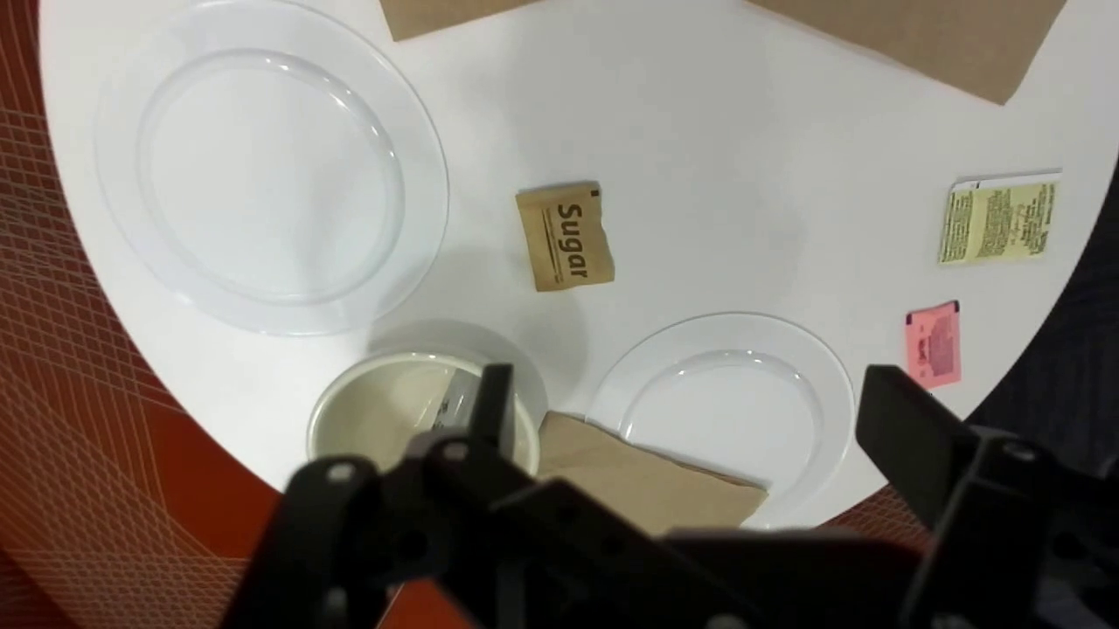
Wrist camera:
distance from the bowl at 358,411 to the sugar packet at 566,236 is roughly 16cm
Measured across, the yellow packet at 1000,217 comes to 7cm.
The sugar packet at 566,236 has a width of 5cm.
The pink packet at 933,345 and the yellow packet at 1000,217 are 9cm apart.
